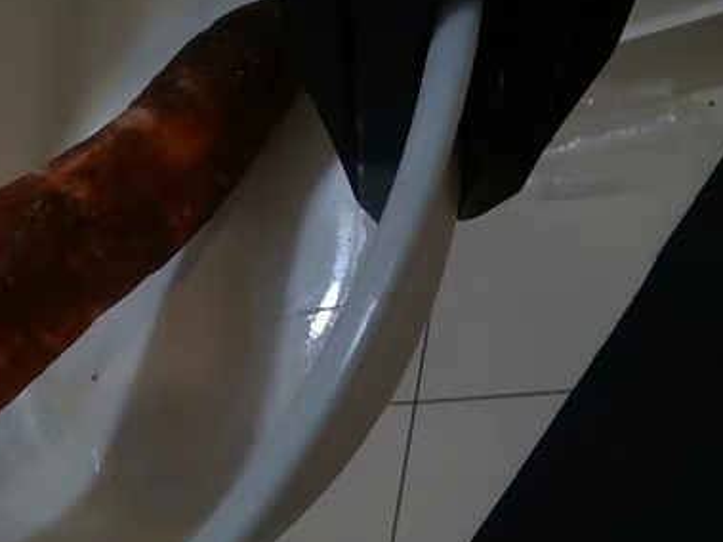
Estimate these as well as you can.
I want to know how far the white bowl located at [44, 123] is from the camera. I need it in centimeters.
Around 16.1 centimeters

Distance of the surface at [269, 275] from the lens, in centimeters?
Around 12.6 centimeters

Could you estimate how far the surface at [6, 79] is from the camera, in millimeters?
Around 160 millimeters

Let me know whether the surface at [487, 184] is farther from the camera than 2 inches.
Yes

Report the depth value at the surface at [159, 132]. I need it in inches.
Around 4.5 inches

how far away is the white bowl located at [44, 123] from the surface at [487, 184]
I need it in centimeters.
Around 11.6 centimeters

